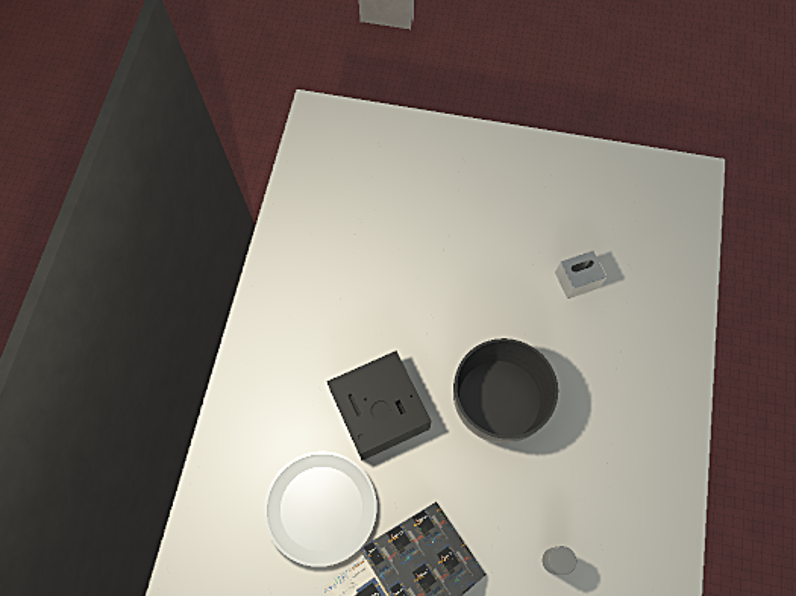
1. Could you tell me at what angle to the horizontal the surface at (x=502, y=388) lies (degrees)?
0 degrees
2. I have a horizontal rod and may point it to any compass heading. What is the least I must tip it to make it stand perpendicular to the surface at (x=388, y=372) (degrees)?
90 degrees
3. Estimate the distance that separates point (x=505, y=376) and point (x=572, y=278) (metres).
0.201 meters
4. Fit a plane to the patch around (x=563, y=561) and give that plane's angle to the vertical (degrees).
90 degrees
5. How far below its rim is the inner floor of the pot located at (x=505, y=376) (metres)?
0.075 meters
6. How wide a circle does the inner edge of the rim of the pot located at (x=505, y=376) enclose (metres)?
0.152 meters
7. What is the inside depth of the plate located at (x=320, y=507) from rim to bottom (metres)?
0.013 meters
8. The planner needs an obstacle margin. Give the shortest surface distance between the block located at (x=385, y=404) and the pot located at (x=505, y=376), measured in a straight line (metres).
0.045 meters
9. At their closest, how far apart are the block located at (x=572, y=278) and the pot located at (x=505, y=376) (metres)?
0.141 meters
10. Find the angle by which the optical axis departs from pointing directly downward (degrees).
23 degrees
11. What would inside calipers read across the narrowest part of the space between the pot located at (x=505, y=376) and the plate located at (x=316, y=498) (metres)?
0.172 meters
